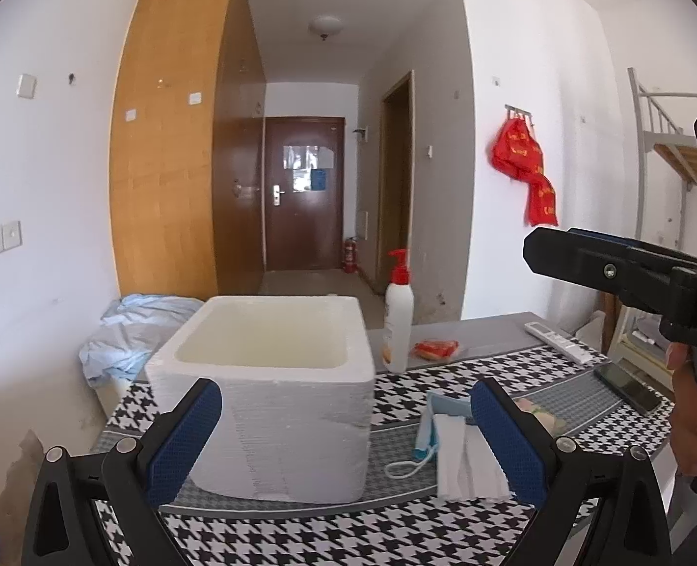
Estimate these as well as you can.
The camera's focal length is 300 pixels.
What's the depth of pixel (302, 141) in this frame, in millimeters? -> 3539 millimeters
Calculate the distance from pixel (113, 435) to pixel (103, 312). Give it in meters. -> 1.204 meters
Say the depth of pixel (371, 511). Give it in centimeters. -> 23.5 centimeters
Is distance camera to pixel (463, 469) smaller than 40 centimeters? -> yes
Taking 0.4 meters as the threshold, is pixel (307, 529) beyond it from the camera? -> no
